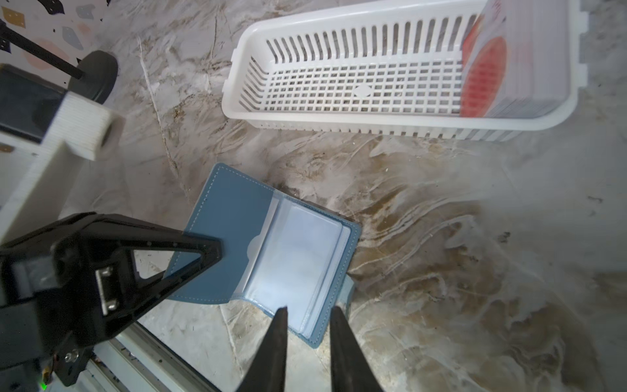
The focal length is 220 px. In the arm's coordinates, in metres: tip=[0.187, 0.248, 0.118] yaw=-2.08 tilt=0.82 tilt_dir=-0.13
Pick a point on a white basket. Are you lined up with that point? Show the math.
White basket: at (356, 68)
Spot straight below the gripper: (350, 290)
Gap right in the image ~ 0.020 m
Gap up in the image ~ 0.200 m
Image right, in the arm's axes = (cos(yaw), sin(yaw)) = (cos(-2.08), sin(-2.08)) = (-0.487, -0.873)
Image up, in the arm's axes = (-sin(yaw), cos(yaw)) = (0.873, -0.487)
Move = gap right * image right + gap up * image up = 0.020 * (-0.487, -0.873) + 0.200 * (0.873, -0.487) = (0.165, -0.115) m
Goal = tip + move = (0.187, 0.248) + (0.165, -0.115) = (0.352, 0.133) m
Length of the move = sqrt(0.165**2 + (-0.115)**2) = 0.201 m
Lined up (within 0.02 m)? 0.201 >= 0.02, so no
